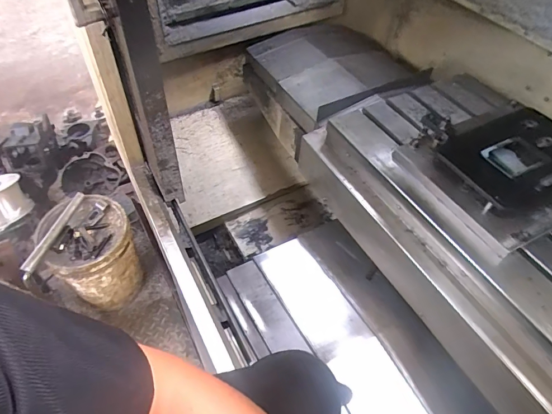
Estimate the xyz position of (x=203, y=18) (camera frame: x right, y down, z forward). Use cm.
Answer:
(-30.6, -79.6, 162.8)

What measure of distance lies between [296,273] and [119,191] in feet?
3.870

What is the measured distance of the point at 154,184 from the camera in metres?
1.142

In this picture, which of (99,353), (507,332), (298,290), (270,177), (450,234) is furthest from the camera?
(270,177)

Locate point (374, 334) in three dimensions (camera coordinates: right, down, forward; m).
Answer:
(0.278, 0.365, 1.144)

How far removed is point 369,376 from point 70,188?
164.9cm

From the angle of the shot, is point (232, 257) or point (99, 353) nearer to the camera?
point (99, 353)

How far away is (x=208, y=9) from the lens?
160.6cm

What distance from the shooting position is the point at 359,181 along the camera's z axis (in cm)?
120.2

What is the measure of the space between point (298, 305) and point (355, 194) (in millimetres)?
381

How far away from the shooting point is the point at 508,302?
0.918 m

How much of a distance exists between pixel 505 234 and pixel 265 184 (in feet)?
3.176

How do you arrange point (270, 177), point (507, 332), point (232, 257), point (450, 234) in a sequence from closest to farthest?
1. point (507, 332)
2. point (450, 234)
3. point (232, 257)
4. point (270, 177)

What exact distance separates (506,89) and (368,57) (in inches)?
24.36

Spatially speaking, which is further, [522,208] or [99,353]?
[522,208]

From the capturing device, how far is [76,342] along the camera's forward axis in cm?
25.6

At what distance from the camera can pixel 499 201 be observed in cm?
99.0

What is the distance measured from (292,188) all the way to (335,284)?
608mm

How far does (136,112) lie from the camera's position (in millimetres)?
1031

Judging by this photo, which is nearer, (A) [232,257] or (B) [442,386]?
(B) [442,386]

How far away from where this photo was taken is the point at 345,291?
120.9 centimetres

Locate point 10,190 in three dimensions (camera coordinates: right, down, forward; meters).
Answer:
(-1.295, -0.081, 1.805)

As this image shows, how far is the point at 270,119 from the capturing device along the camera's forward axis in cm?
169.4
